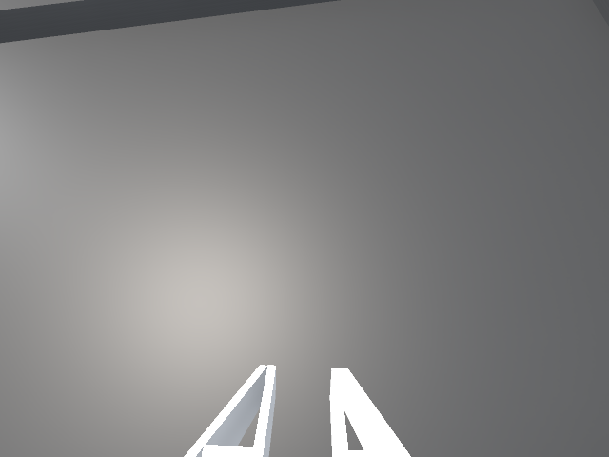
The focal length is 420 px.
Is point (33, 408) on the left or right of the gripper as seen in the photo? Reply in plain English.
Compared with the jaws, point (33, 408) is off to the left.
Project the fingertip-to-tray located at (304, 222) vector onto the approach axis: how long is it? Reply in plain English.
The forward offset of the tray from the gripper's fingertips along the gripper's pointing direction is 5.0 cm.
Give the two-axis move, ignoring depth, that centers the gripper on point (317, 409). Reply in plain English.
Depth aside, aligning with point (317, 409) needs a move of 0.3 cm right and 2.2 cm down.
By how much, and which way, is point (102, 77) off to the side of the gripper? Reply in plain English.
Measured left/right from the fingertips, point (102, 77) sits 6.9 cm left.
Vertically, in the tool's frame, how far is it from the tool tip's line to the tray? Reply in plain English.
Measured in the wrist cam image, the tray's vertical distance from the end effector's aim line is 1.6 cm up.
